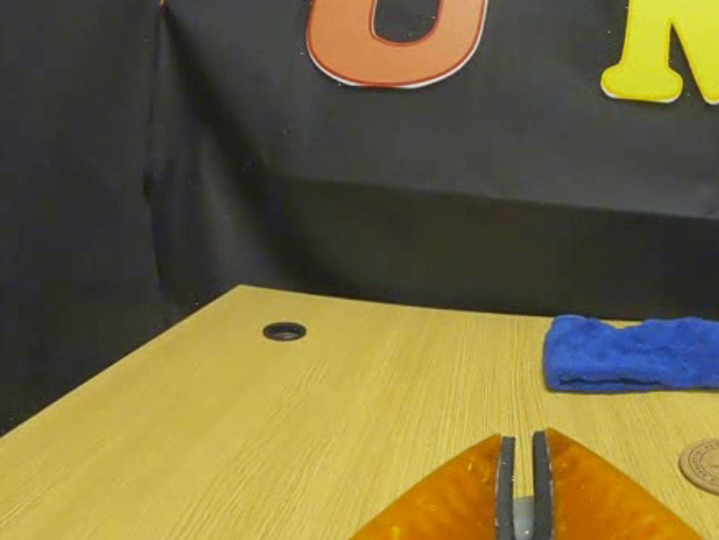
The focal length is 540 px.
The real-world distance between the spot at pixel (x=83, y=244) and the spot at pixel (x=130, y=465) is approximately 20.5 inches.
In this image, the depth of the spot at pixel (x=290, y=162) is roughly 29.8 inches.
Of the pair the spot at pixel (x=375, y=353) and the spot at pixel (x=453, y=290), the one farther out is the spot at pixel (x=453, y=290).
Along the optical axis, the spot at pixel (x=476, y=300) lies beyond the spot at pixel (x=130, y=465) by 13.5 inches.
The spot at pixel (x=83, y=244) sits 30.4 inches from the camera.
